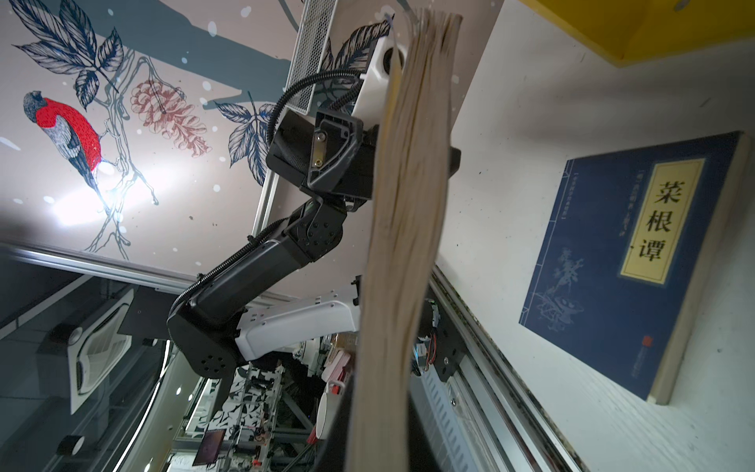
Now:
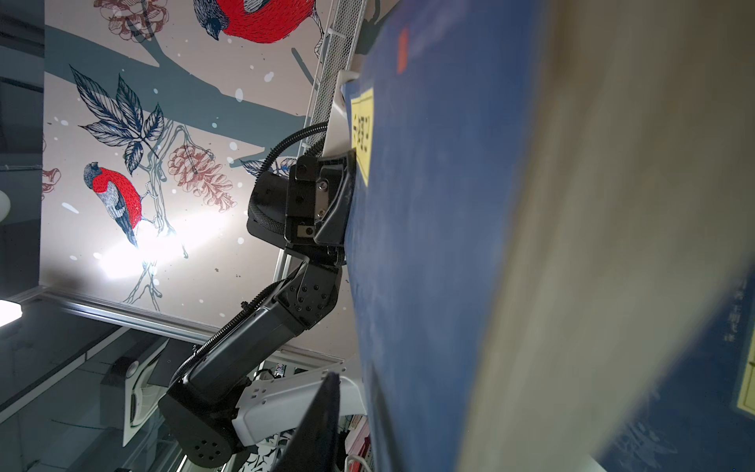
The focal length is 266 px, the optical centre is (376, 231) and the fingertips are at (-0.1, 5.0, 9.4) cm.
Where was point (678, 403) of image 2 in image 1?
[586, 277]
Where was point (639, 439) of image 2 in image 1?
[562, 309]
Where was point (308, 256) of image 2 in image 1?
[321, 197]
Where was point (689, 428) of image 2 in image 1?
[592, 294]
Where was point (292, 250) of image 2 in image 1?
[307, 190]
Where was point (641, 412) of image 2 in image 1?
[562, 290]
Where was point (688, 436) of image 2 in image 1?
[591, 298]
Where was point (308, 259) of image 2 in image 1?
[321, 199]
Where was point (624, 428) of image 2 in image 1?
[551, 303]
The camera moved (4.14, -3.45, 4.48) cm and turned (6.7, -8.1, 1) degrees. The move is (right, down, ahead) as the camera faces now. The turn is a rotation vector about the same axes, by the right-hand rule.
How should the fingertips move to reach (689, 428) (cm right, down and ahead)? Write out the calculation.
Same point in image 1: (592, 294)
Lens distortion: small
Without the rotation = (592, 294) rotated by (-6.7, 8.1, -1) degrees = (675, 335)
Shift in y = 335 − 428 = -93 px
Pixels from centre = 335 − 231 = 104 px
Depth = (focal length × move down − pixels from centre × move ahead) / shift = (266 × (-3.45) − 104 × 4.48) / (-93) = (-917.7 − 465.92) / (-93) = -1383.62 / (-93) = 14.9 cm
Right of the camera ≈ 17.6 cm
Down from the camera ≈ 10.4 cm
Offset = (right, down, depth) − fingertips = (17.6, 10.4, 14.9) − (-0.1, 5.0, 9.4) = (17.7, 5.4, 5.5) cm
Would the fingertips close on that exact spot? no
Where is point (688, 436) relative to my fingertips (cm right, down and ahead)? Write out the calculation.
Same point in image 1: (591, 298)
Lens distortion: small
Without the rotation = (591, 298) rotated by (-6.7, 8.1, -1) degrees = (675, 340)
Shift in y = 340 − 436 = -96 px
Pixels from centre = 340 − 231 = 109 px
Depth = (focal length × move down − pixels from centre × move ahead) / shift = (266 × (-3.45) − 109 × 4.48) / (-96) = (-917.7 − 488.32) / (-96) = -1406.02 / (-96) = 14.6 cm
Right of the camera ≈ 17.3 cm
Down from the camera ≈ 10.6 cm
Offset = (right, down, depth) − fingertips = (17.3, 10.6, 14.6) − (-0.1, 5.0, 9.4) = (17.4, 5.6, 5.2) cm
Would the fingertips close on that exact spot? no
